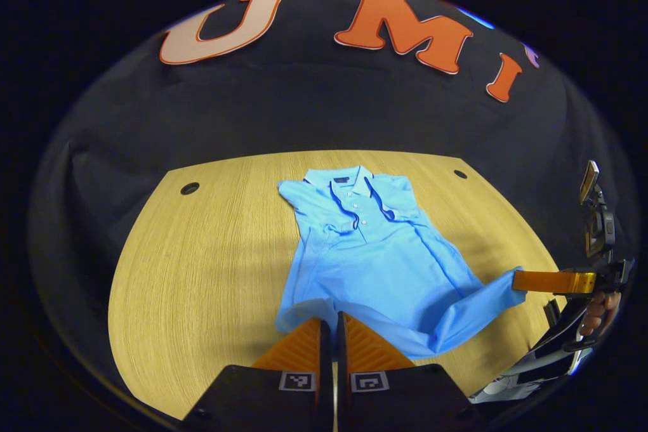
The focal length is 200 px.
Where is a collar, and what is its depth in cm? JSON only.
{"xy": [323, 178], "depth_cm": 48.2}
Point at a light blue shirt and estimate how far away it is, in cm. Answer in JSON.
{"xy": [379, 270], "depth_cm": 31.7}
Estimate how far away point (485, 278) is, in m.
0.311
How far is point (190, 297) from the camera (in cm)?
25.4
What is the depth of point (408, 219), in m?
0.388
